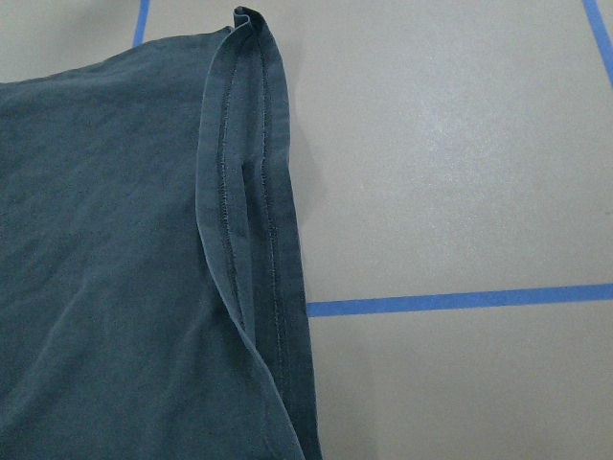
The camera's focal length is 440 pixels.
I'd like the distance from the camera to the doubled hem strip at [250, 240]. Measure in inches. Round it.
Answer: Approximately 13 inches.
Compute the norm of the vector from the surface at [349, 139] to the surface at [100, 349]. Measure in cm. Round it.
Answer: Approximately 24 centimetres.
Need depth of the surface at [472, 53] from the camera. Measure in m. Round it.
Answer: Approximately 0.36 metres.
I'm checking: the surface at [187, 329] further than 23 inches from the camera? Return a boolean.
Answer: False
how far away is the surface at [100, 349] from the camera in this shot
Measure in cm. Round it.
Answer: Approximately 31 centimetres.
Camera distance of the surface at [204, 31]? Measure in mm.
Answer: Approximately 423 millimetres.
